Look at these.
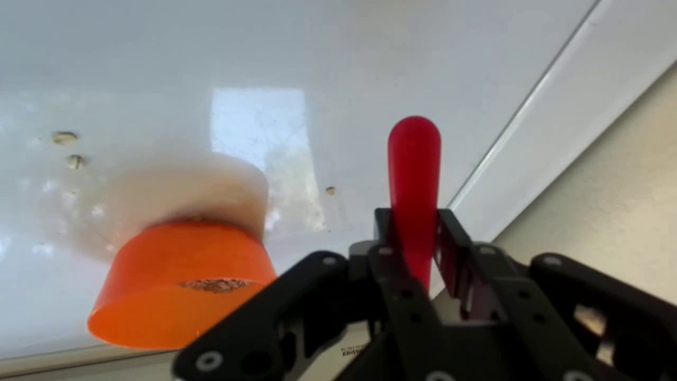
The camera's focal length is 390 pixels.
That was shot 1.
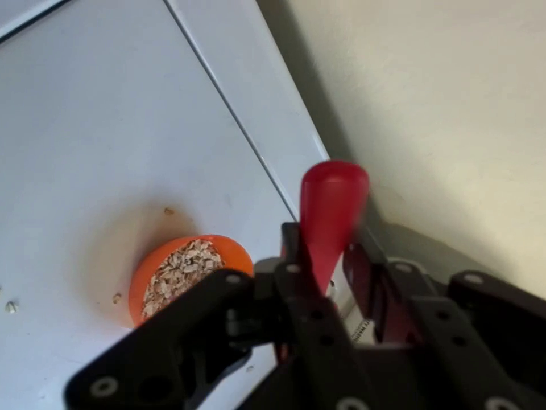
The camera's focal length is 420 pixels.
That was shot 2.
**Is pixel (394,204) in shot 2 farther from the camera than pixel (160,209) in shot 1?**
Yes

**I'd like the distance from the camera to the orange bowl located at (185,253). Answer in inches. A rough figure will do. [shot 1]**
9

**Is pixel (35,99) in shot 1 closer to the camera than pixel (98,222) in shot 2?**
Yes

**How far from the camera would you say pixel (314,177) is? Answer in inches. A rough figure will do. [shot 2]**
6

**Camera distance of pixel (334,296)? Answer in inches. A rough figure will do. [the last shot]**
22

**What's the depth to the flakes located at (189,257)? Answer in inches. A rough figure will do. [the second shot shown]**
15

